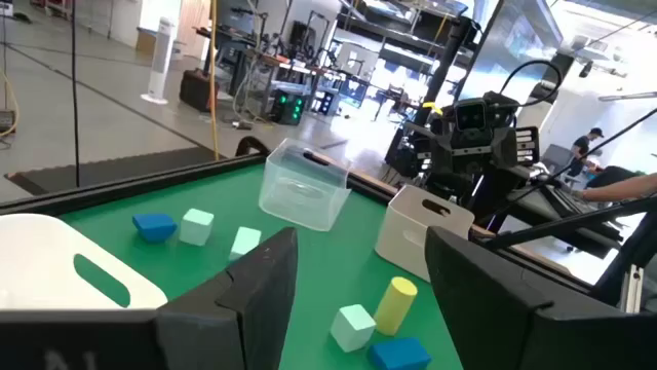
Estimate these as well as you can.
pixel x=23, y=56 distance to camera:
3.59m.
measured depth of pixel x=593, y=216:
0.62m.
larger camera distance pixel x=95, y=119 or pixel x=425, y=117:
Pixel x=95, y=119.
